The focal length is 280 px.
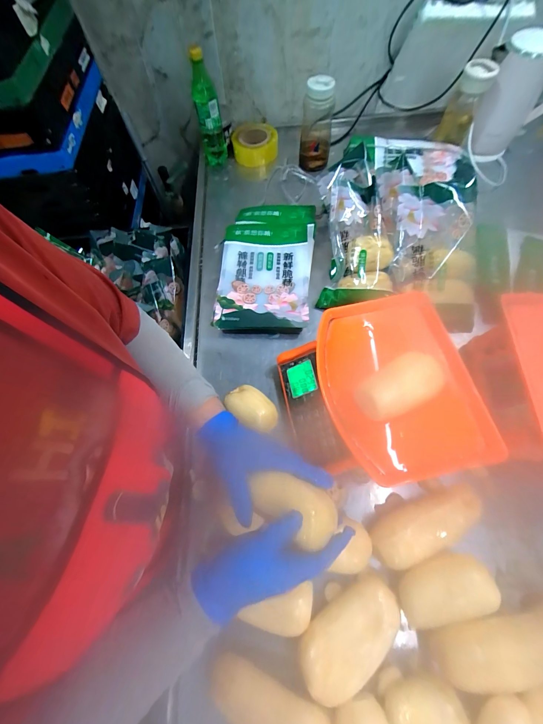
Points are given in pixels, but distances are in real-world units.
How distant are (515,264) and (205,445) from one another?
77.3cm

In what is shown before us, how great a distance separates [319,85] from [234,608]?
1005 mm

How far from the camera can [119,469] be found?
0.241 meters

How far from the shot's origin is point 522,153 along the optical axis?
81.3 centimetres

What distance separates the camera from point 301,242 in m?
0.678

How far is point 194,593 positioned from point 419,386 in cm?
36.4

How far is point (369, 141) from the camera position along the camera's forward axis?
73.4 centimetres

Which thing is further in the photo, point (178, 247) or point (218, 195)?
point (218, 195)

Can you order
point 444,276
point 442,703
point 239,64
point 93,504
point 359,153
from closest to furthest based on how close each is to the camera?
point 93,504
point 442,703
point 444,276
point 359,153
point 239,64

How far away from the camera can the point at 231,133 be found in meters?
0.810

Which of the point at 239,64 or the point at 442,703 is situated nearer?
the point at 442,703

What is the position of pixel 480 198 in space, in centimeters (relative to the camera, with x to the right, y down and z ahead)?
(59.2, -46.4, 80.2)

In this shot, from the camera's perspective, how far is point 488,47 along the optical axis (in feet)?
2.134

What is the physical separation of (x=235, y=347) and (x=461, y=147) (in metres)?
0.760

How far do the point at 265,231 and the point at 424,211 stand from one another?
340 mm

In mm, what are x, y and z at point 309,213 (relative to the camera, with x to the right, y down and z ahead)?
(95, -369, 702)

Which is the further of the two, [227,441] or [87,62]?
[87,62]

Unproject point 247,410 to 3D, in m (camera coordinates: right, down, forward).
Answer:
(-0.043, 0.086, 0.506)

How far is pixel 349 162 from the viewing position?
64.5 cm

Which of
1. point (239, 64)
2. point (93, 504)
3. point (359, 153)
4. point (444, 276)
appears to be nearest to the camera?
point (93, 504)

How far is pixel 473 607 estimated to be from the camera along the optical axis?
386 mm

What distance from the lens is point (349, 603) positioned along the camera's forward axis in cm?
40.6

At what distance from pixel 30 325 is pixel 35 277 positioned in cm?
4.4
